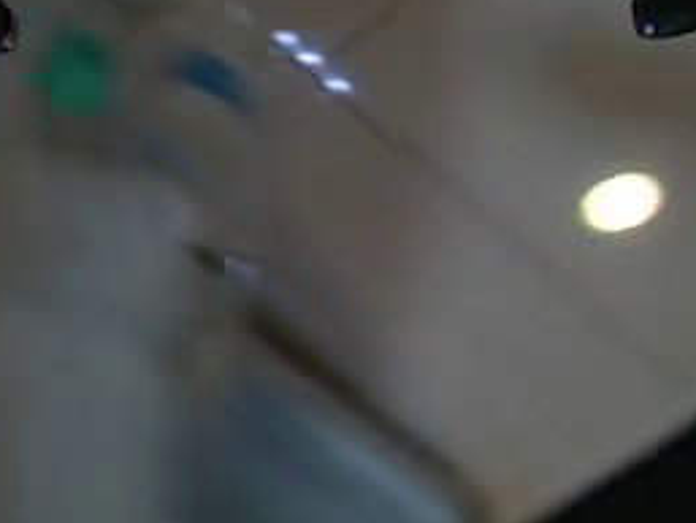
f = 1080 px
Which is the more distant of the spot at pixel (x=356, y=440) and the spot at pixel (x=534, y=93)?
Answer: The spot at pixel (x=356, y=440)
What distance separates the spot at pixel (x=356, y=361) from the spot at pixel (x=534, y=93)?
Answer: 0.292 metres
In terms of distance from the camera, by what margin does the spot at pixel (x=678, y=378) exceed the spot at pixel (x=358, y=60)?
Answer: 0.152 metres
In this picture, how far from the camera is the spot at pixel (x=496, y=136)?
Answer: 0.879 metres
What's the camera's distance to the spot at pixel (x=694, y=177)?
Answer: 0.902 metres
What distance is the spot at pixel (x=356, y=361) from the camera at?
Answer: 0.984 metres
I'd like to know the distance between the spot at pixel (x=694, y=177) and the spot at pixel (x=356, y=440).
Answer: 0.383 metres
